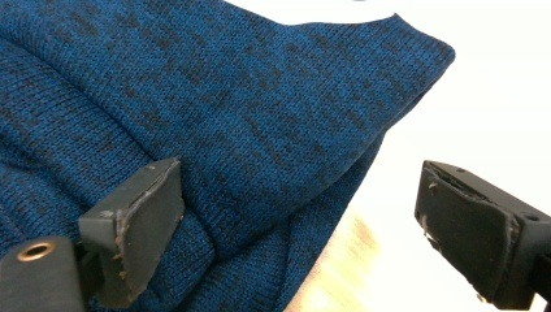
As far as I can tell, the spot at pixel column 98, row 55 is 4 inches from the camera.
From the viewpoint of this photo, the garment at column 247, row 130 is 4 inches away.
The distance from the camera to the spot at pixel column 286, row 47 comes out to 5 inches.
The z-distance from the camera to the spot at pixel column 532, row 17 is 7 inches.
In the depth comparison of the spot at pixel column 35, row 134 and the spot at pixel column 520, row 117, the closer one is the spot at pixel column 35, row 134.
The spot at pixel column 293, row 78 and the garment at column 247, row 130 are 1 inch apart.
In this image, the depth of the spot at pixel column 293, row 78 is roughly 4 inches.
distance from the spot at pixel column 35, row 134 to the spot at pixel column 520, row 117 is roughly 9 inches
